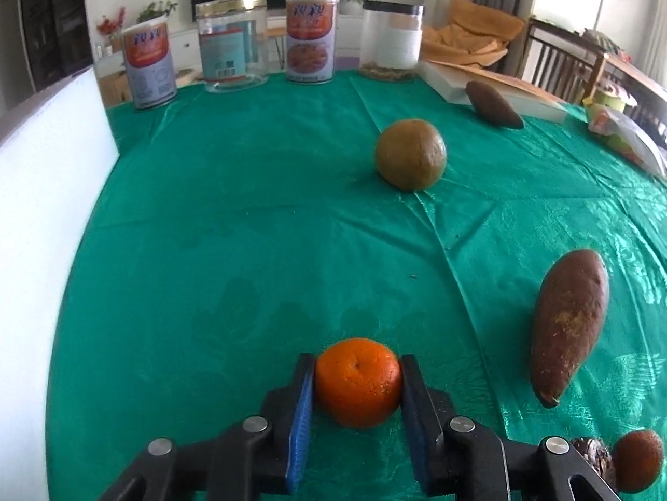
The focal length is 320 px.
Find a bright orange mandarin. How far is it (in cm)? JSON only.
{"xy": [358, 382], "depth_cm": 10.4}
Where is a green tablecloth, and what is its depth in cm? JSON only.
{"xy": [235, 260], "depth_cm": 16.4}
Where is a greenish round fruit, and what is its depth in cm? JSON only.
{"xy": [410, 154], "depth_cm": 18.6}
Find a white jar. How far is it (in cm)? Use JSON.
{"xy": [393, 37], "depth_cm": 32.4}
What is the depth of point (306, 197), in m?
0.199
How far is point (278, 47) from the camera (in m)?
1.888
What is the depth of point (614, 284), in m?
0.175
